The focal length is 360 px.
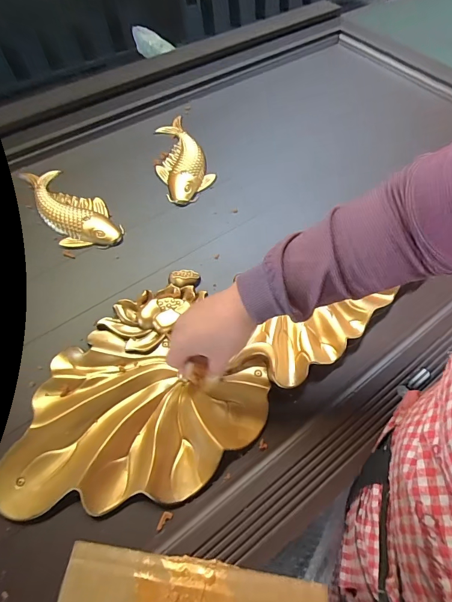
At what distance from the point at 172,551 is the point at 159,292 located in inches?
13.34

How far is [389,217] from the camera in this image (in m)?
0.327

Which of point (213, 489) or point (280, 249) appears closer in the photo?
point (280, 249)

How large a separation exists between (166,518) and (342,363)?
1.000ft

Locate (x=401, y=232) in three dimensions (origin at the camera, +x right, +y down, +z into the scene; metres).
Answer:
(0.160, -0.063, 0.328)

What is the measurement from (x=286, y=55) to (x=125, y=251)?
0.758m

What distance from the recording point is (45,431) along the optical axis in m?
0.455

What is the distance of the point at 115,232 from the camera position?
642mm

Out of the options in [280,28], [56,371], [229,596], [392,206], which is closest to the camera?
[229,596]

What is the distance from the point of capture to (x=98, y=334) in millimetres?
532

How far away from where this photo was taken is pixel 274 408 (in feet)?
1.572

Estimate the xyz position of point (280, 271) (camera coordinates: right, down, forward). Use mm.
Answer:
(57, -31, 369)

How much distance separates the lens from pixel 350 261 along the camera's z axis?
1.152ft

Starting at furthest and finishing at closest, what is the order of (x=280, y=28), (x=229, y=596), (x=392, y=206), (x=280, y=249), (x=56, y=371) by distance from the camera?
(x=280, y=28), (x=56, y=371), (x=280, y=249), (x=392, y=206), (x=229, y=596)

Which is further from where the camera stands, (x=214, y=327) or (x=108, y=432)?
(x=108, y=432)

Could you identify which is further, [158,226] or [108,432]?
[158,226]

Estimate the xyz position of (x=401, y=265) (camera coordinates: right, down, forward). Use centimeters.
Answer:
(16.8, -3.4, 34.3)

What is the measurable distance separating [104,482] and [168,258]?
348 mm

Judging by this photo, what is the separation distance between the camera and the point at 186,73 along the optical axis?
896 millimetres

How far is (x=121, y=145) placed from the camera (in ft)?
2.577

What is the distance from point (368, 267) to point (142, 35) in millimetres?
1220

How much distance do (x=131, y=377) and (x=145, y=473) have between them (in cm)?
12.8

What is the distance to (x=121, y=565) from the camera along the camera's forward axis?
0.732 feet
